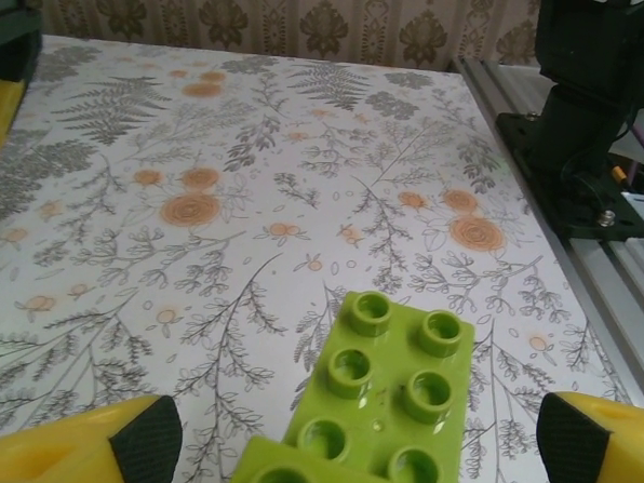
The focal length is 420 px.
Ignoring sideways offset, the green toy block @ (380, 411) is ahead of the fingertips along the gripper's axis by 0.010 m.
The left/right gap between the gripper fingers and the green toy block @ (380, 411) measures 0.006 m right.
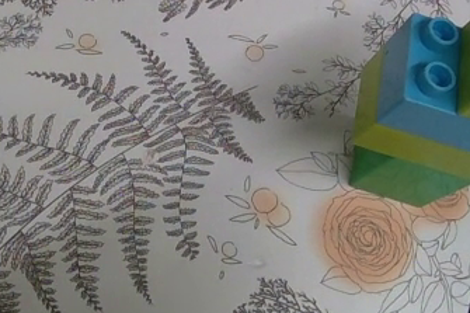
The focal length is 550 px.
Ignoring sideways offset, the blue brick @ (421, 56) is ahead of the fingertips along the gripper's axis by 0.084 m.
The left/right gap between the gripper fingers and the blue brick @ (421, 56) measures 0.067 m right.
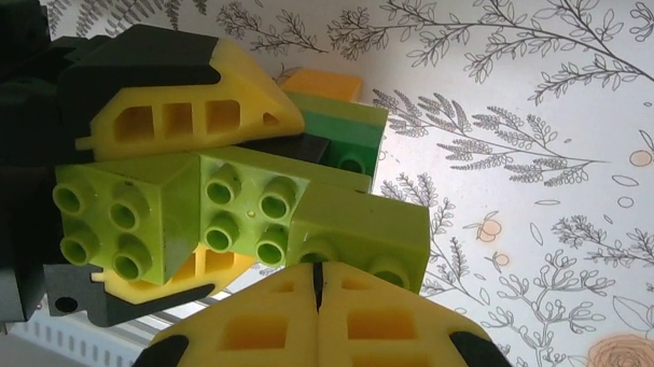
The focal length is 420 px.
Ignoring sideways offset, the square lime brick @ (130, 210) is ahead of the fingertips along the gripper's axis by 0.019 m.
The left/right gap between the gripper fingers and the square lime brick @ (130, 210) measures 0.047 m left.
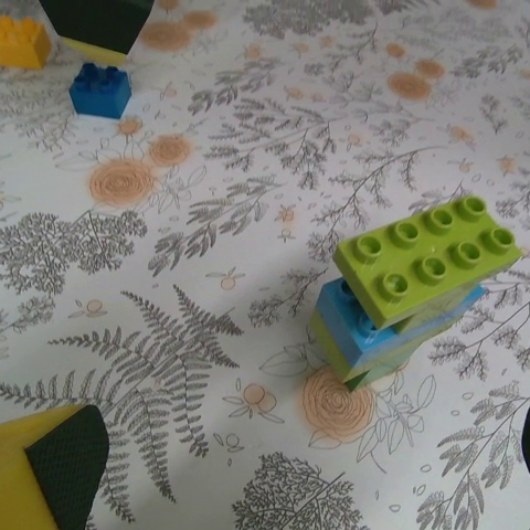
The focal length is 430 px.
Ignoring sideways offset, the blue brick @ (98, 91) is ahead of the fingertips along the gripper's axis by 0.251 m.
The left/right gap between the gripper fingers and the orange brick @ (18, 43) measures 0.215 m left.
